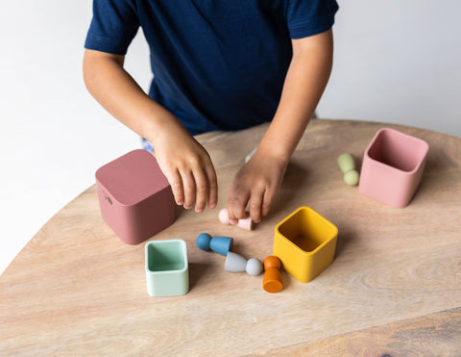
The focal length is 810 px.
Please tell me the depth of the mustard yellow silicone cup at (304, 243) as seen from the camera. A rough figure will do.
106cm
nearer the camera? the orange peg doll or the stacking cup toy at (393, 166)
the orange peg doll
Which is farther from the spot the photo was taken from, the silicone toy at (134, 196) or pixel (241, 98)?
pixel (241, 98)
